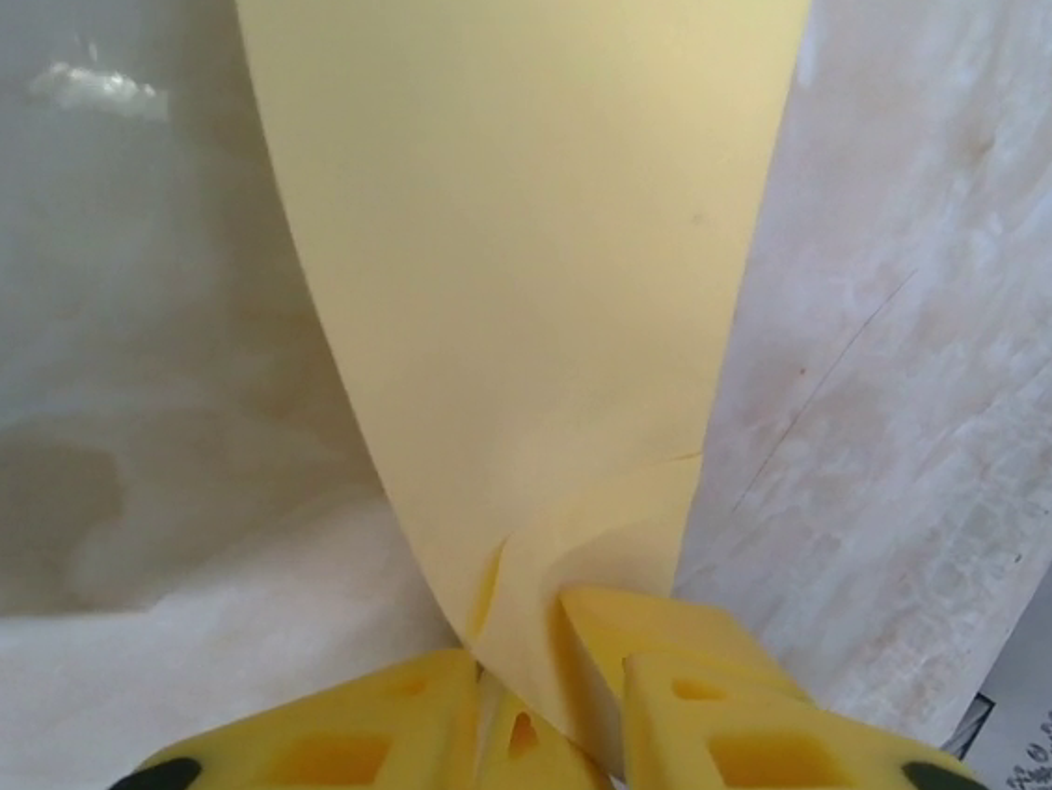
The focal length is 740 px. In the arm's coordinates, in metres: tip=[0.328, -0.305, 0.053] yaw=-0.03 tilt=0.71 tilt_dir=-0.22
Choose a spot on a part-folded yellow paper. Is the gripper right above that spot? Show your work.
Part-folded yellow paper: at (518, 151)
Going straight down, the gripper lands at: (441, 572)
Offset right in the image: about 0.021 m
Offset up in the image: about 0.057 m
Image right, in the arm's axes = (cos(yaw), sin(yaw)) = (cos(-0.03), sin(-0.03)) = (1.000, -0.030)
Image up, in the arm's axes = (-sin(yaw), cos(yaw)) = (0.030, 1.000)
Move = offset right * image right + offset up * image up = 0.021 * (1.000, -0.030) + 0.057 * (0.030, 1.000) = (0.023, 0.056) m
Goal = tip + move = (0.328, -0.305) + (0.023, 0.056) = (0.351, -0.249) m
Length of the move = sqrt(0.023^2 + 0.056^2) = 0.061 m
Lined up (within 0.02 m)? 0.061 >= 0.02, so no
